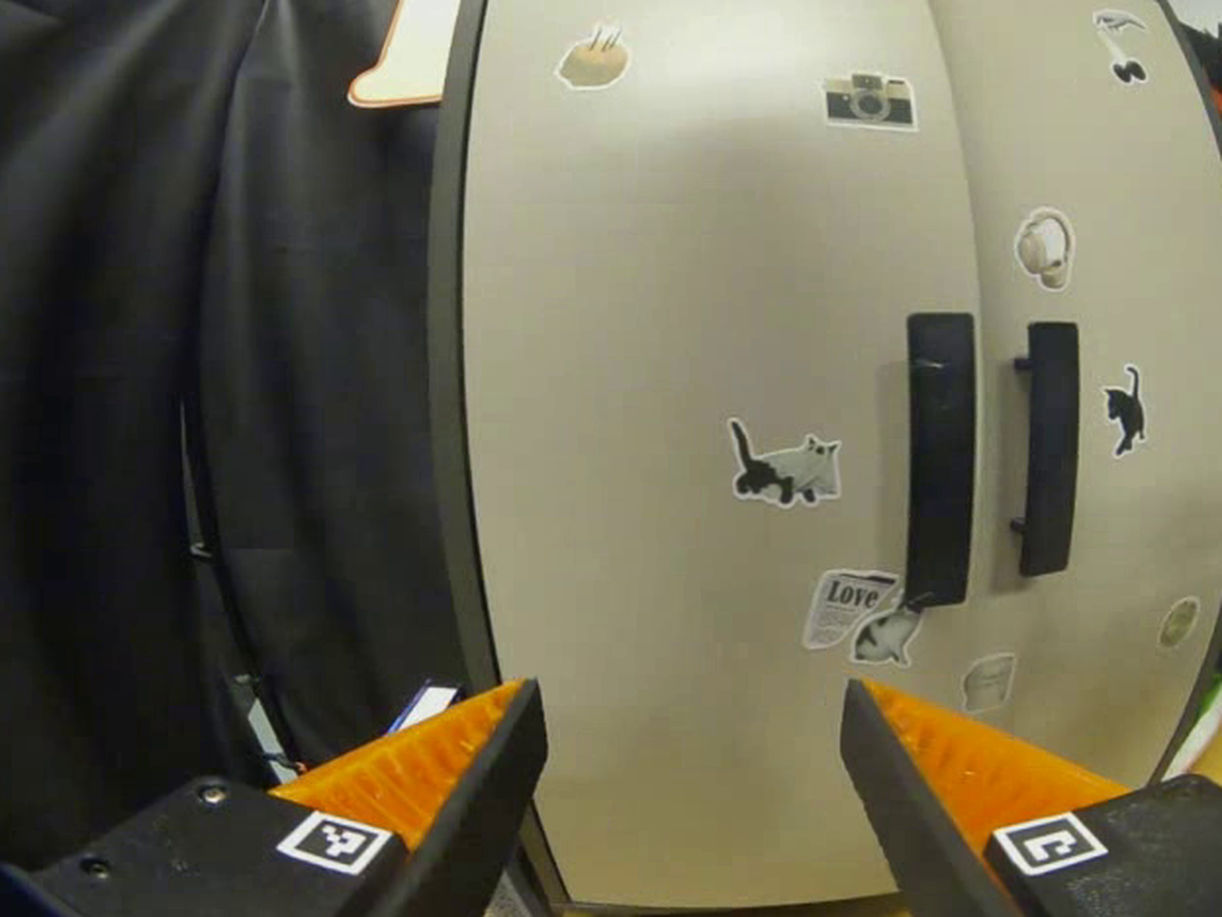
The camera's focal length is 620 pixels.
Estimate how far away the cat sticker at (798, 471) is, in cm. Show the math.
Physical size ~ 4.8 cm
Opposite edges: (737, 459), (839, 480)
Size in the image = sqrt((839 - 737)**2 + (480 - 459)**2) = 104 px
Distance from the camera = focal length * physical size / size in the image = 620 * 4.8 / 104 = 28.6 cm
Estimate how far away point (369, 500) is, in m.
0.63
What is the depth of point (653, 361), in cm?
26.6
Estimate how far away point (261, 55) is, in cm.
53.6
